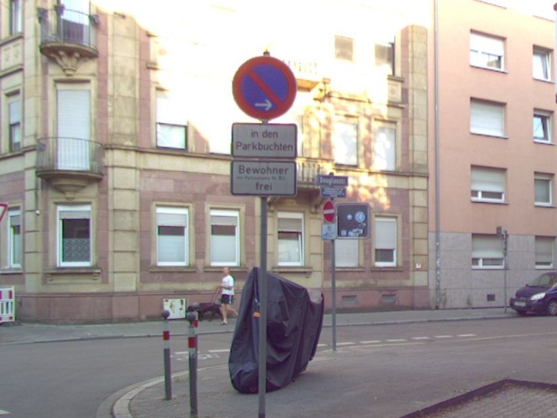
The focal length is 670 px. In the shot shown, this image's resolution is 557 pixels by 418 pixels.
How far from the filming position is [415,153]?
83.7ft

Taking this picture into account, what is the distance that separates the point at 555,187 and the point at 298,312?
22830 millimetres

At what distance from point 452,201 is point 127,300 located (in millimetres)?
12724

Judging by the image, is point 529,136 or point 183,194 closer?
point 183,194

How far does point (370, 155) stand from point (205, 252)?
7.08m

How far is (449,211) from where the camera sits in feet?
85.3

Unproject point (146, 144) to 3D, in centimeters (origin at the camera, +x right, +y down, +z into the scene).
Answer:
(-391, -188, 2184)

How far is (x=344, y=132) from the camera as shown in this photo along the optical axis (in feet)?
81.2

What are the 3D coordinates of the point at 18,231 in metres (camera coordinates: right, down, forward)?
(-7.77, 0.74, 22.33)

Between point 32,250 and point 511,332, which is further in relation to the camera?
point 32,250

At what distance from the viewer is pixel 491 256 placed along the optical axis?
2684cm

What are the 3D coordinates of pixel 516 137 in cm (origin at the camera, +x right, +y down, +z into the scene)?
(1012, -302, 2761)

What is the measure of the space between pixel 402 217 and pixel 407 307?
3.31 m

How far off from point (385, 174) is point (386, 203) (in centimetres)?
106

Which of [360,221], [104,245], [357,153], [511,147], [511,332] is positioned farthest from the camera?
[511,147]

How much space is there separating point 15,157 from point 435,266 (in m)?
14.8

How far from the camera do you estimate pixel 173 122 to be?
22.4 metres

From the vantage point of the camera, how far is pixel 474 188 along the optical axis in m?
26.8

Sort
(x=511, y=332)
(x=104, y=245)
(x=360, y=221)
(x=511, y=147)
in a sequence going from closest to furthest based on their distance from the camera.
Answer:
(x=360, y=221) → (x=511, y=332) → (x=104, y=245) → (x=511, y=147)

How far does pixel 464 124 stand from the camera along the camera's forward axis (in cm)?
2658

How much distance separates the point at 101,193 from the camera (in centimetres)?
2122

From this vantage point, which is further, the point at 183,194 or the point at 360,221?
the point at 183,194

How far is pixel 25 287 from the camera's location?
21689 millimetres
